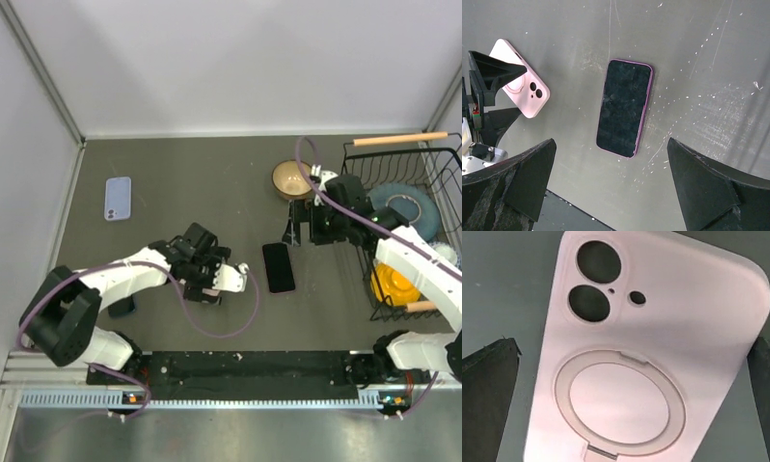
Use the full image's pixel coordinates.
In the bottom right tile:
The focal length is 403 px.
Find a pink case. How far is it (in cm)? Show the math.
Location: (644, 400)
Endpoints: (545, 327), (720, 404)
Span in pixels = √((720 − 545)² + (404 − 327)²) = 191 px
Real span ≈ 7.4 cm
Distance from the camera = focal length × real span / span in pixels = 403 × 7.4 / 191 = 15.6 cm
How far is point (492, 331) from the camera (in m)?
0.18
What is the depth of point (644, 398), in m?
0.16
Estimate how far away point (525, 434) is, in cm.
21.1
